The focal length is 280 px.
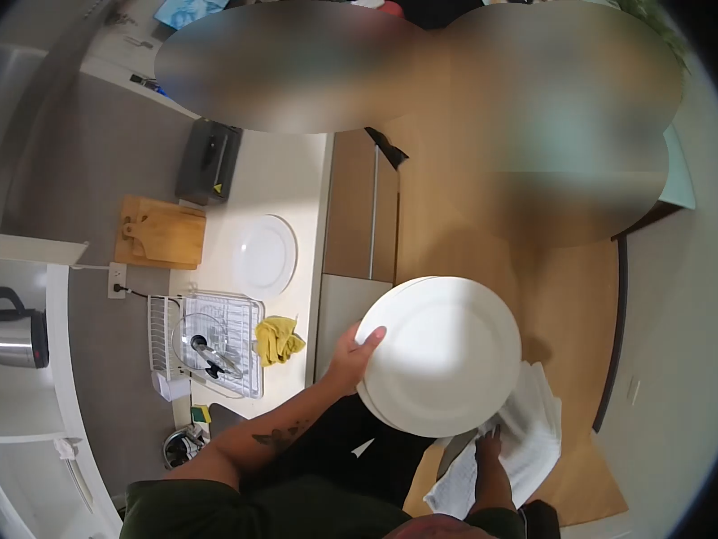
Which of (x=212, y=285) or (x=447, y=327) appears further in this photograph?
(x=212, y=285)

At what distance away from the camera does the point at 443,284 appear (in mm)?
399

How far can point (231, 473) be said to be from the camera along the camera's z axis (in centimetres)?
23.5

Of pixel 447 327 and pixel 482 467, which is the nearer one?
pixel 447 327

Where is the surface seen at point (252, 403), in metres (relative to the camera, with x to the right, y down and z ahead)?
(-0.337, 0.433, 0.766)

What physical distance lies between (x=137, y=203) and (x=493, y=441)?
129.6cm

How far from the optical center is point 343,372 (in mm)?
371

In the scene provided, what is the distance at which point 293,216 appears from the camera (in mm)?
751

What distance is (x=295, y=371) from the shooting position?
70.4 cm

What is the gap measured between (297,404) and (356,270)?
0.700m

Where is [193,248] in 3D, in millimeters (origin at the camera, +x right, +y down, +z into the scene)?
(-590, -78, 863)

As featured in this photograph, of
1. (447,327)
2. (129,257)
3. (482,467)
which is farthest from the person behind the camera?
(129,257)

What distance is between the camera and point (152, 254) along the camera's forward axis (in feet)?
2.428

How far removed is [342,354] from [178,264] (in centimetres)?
78.5

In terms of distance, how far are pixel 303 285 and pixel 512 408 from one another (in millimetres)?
661

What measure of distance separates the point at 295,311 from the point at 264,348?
0.443 ft

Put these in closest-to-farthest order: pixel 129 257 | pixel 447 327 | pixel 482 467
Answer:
pixel 447 327, pixel 482 467, pixel 129 257

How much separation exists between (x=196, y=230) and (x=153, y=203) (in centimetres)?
20.0

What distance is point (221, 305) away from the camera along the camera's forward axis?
2.754ft

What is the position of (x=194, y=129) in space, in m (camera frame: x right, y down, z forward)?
(-0.578, -0.513, 0.772)

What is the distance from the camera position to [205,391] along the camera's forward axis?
859 mm

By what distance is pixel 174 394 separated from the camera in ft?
2.268
